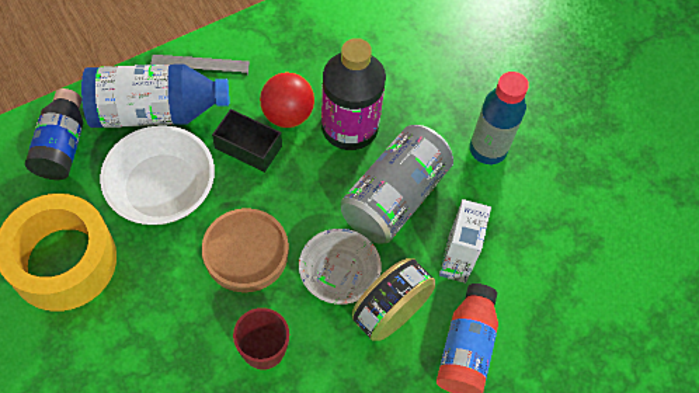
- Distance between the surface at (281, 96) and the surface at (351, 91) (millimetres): 91
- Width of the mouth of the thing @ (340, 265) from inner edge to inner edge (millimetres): 77
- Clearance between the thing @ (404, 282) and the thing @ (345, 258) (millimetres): 6
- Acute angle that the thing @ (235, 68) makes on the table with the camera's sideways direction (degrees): 4
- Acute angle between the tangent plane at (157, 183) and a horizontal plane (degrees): 0
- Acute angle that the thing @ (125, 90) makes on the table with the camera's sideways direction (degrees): 4
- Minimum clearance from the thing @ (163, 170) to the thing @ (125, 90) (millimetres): 9
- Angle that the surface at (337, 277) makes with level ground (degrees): 0
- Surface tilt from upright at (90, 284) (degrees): 1
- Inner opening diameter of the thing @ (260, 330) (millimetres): 48
